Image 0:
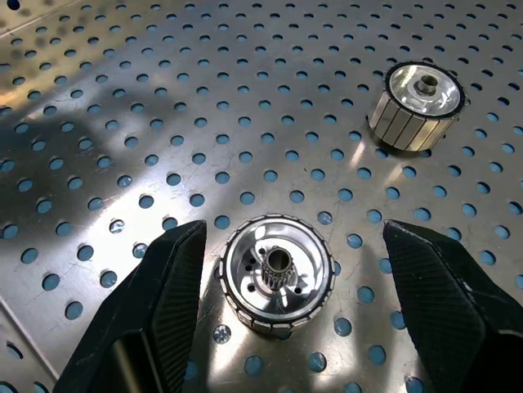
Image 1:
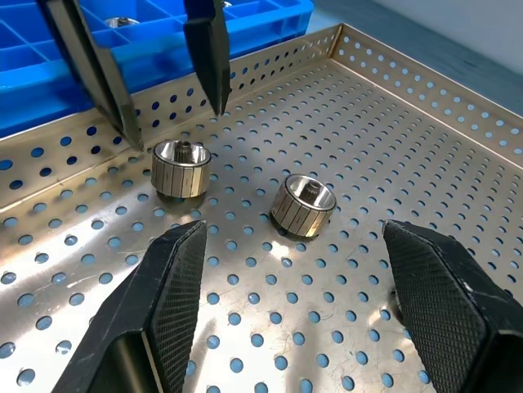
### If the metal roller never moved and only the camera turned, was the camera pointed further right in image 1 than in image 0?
yes

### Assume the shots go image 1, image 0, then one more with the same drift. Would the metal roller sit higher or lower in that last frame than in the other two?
higher

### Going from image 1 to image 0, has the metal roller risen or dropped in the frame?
risen

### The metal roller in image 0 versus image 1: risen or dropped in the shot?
risen

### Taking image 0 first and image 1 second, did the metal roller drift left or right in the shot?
left

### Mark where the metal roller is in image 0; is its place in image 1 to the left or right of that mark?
left

